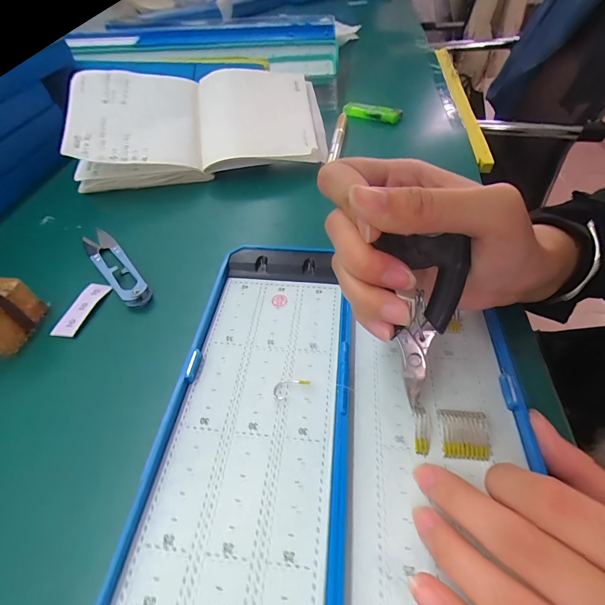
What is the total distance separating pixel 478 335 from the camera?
19.5 cm

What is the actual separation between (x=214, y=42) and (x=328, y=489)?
0.630 m

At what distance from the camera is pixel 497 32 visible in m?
1.284

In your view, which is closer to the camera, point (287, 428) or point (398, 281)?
point (398, 281)

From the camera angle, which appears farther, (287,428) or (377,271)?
(287,428)

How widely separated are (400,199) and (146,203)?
11.24 inches

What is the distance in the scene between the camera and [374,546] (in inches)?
5.47

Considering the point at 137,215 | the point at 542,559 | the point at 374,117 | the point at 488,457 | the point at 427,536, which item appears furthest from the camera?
the point at 374,117

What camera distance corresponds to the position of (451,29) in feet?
3.970

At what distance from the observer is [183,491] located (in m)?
0.155

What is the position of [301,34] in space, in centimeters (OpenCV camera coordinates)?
(-0.1, -40.7, 51.6)

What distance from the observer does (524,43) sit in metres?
0.802

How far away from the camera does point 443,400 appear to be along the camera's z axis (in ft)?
0.581

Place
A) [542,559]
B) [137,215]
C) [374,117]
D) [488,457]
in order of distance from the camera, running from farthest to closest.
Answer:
1. [374,117]
2. [137,215]
3. [488,457]
4. [542,559]

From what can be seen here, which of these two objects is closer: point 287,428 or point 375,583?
point 375,583

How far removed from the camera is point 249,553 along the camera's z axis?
5.49 inches

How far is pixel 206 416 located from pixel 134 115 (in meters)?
0.315

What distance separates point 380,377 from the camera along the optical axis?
7.37 inches

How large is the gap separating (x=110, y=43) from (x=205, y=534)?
0.693 m

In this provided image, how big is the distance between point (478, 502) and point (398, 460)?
0.040 m

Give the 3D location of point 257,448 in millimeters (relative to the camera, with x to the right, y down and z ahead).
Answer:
(-22, 72, 166)

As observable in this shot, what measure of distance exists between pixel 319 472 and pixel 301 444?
1.5 centimetres

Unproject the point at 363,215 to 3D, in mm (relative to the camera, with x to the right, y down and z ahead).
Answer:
(24, -34, 135)
